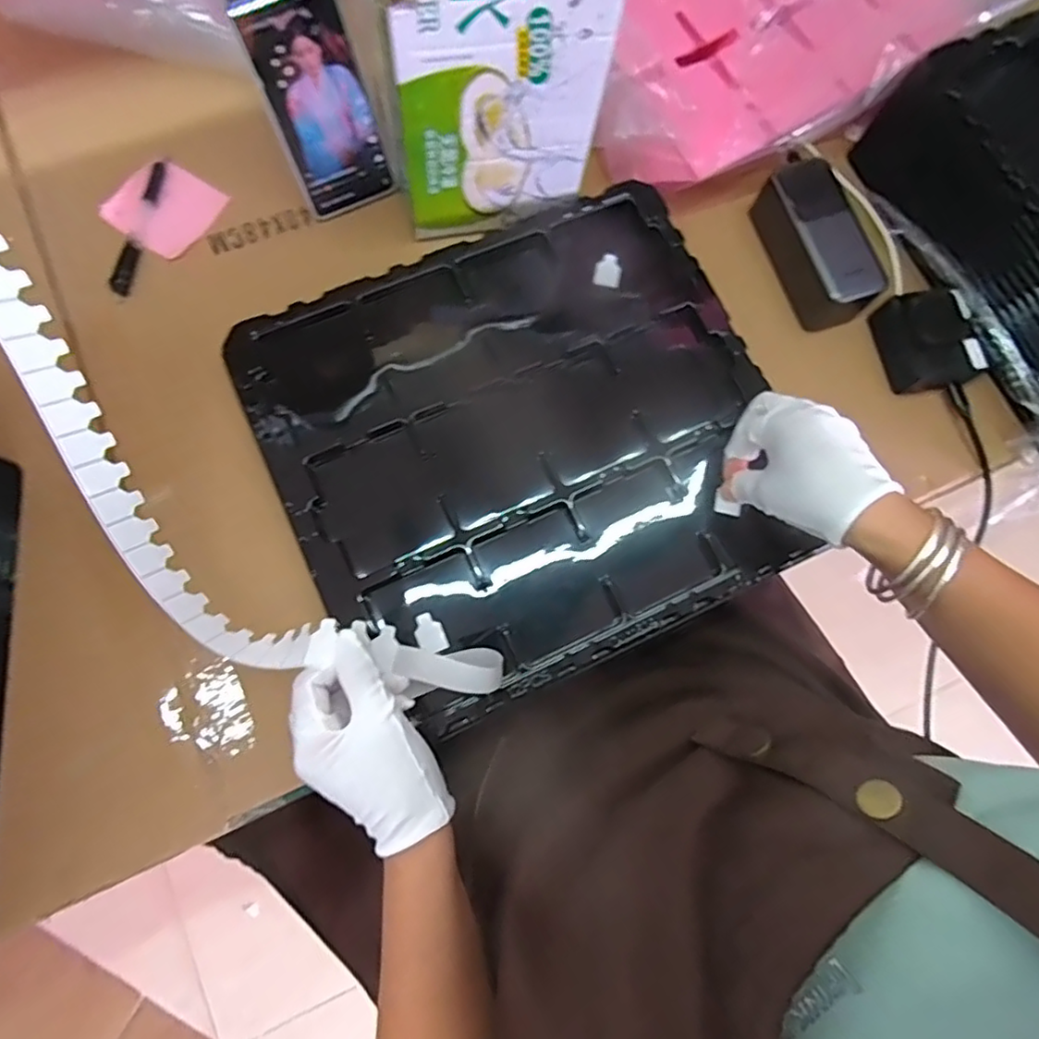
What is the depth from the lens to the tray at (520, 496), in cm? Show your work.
Edges: (304, 561), (762, 372)
Actual size across the line of sight ~ 37.5 cm
Size in pixels = sqrt((762 - 304)**2 + (561 - 372)**2) = 495 px
Focal length ~ 620 px
Distance from the camera = focal length * actual size / size in pixels = 620 * 37.5 / 495 = 47.0 cm
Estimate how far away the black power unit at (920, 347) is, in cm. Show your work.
Edges: (908, 292), (943, 389)
Actual size across the line of sight ~ 8.6 cm
Size in pixels = sqrt((943 - 908)**2 + (389 - 292)**2) = 103 px
Distance from the camera = focal length * actual size / size in pixels = 620 * 8.6 / 103 = 51.8 cm
